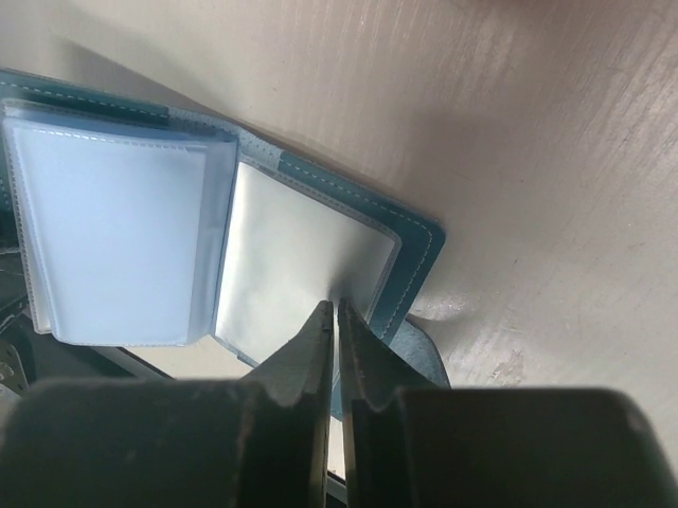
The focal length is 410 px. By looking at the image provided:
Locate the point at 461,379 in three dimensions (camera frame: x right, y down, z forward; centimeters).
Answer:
(4.4, 4.3, 14.9)

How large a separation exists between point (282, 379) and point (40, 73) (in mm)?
165

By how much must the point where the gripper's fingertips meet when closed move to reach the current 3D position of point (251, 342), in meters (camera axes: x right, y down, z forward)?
(-0.037, 0.019, 0.031)

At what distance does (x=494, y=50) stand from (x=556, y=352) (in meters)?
0.09

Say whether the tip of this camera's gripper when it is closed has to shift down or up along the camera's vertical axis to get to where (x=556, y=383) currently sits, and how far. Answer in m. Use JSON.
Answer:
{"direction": "down", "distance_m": 0.023}

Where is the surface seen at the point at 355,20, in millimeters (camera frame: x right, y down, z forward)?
(4, -62, 107)

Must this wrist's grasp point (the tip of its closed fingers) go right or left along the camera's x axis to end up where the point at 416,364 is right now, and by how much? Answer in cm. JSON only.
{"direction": "right", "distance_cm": 2.8}

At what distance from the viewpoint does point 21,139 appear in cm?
11.1

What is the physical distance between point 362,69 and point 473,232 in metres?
0.06

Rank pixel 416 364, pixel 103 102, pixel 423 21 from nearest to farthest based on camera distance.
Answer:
pixel 423 21
pixel 103 102
pixel 416 364

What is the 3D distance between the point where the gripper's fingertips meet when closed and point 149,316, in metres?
0.07

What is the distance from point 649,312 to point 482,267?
0.04m

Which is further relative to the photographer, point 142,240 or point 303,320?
point 303,320

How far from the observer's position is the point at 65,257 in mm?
135

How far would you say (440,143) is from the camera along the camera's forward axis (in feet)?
0.37

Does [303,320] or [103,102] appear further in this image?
[303,320]

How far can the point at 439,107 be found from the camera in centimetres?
10.9

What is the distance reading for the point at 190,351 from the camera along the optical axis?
0.695 feet

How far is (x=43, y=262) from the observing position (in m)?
0.14

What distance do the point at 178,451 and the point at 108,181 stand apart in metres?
0.11

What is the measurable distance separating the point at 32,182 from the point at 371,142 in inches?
3.90

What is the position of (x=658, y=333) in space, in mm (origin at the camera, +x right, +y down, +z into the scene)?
(88, 21, 113)

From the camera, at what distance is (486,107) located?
10.4 cm

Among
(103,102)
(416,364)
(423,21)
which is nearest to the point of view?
(423,21)

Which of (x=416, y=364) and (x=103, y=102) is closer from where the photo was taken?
(x=103, y=102)

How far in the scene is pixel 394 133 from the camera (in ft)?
0.38

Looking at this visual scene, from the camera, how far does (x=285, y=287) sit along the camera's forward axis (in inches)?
6.18
